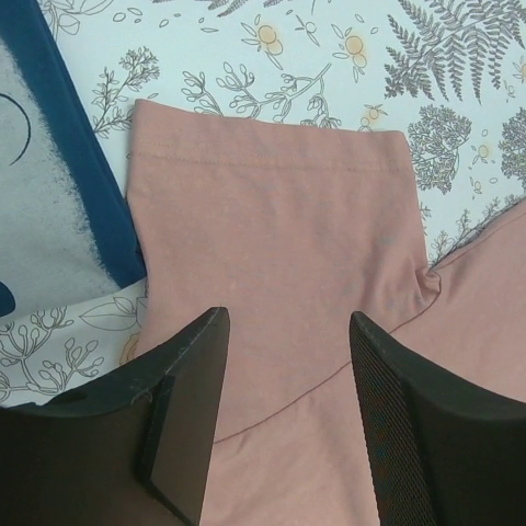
Question: After going 21 millimeters forward, am I still short of the cloth at (41, 235)?
Answer: Yes.

Question: Right or left: which way to slide the gripper toward the cloth at (41, 235)?
Answer: left

